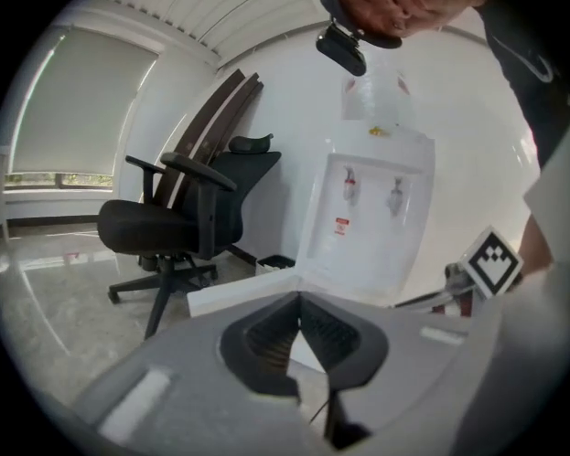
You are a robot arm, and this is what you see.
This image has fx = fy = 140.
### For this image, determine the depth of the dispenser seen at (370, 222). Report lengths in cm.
30.3 centimetres

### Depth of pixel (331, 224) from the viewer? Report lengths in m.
0.350 metres

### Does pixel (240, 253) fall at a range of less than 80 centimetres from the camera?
nope

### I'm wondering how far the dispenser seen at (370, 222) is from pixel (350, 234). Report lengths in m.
0.056 metres

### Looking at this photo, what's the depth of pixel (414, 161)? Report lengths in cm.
21.1 centimetres

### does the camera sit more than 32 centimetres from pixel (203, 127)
yep

